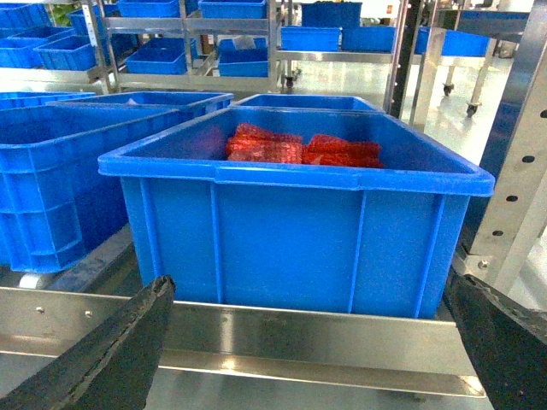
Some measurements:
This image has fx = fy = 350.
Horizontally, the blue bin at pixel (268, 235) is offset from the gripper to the left.
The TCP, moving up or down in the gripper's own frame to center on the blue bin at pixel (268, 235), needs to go 12 centimetres down.
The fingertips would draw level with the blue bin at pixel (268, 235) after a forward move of 20 centimetres.
